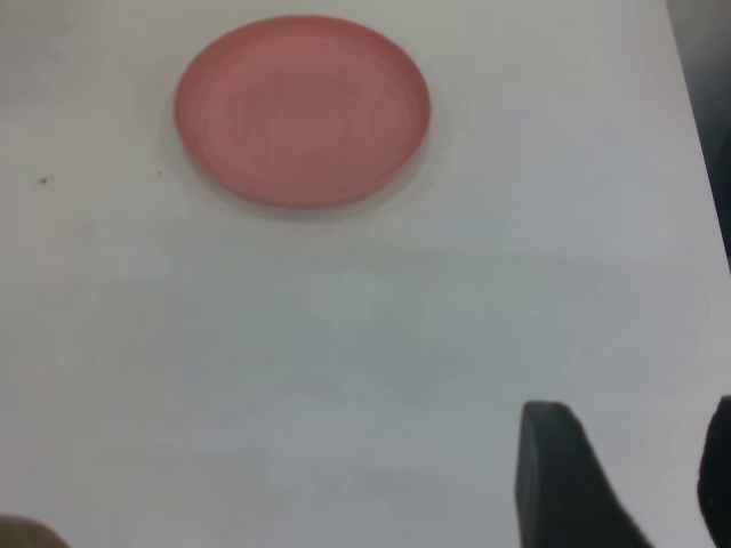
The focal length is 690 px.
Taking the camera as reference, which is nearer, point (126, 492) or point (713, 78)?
point (126, 492)

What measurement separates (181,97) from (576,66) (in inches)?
13.53

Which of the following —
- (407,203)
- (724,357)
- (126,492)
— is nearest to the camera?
(126,492)

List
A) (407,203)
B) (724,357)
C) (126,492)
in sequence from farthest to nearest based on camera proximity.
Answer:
(407,203), (724,357), (126,492)

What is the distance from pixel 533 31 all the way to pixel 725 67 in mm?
357

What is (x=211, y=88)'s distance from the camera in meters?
0.58

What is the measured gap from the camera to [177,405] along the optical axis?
0.45 meters

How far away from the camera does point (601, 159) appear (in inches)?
22.31

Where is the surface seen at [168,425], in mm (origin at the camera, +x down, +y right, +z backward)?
(92, -121, -442)

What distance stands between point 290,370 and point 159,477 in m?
0.10

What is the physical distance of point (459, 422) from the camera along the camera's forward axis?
448 millimetres

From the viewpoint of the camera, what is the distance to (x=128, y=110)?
577mm

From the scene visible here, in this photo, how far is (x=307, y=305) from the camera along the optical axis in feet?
1.60

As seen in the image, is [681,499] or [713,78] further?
[713,78]

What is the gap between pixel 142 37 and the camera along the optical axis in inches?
24.49

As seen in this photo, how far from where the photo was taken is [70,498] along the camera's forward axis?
417 mm

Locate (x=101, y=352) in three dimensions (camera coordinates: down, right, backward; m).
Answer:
(0.048, -0.172, -0.467)

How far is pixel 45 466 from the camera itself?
42.7 centimetres

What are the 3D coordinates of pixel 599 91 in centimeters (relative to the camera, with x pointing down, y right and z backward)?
(-16.3, 20.7, -60.6)

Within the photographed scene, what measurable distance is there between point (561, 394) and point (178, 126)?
0.35 metres

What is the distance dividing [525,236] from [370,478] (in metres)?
0.22

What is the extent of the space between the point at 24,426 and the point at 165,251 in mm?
148
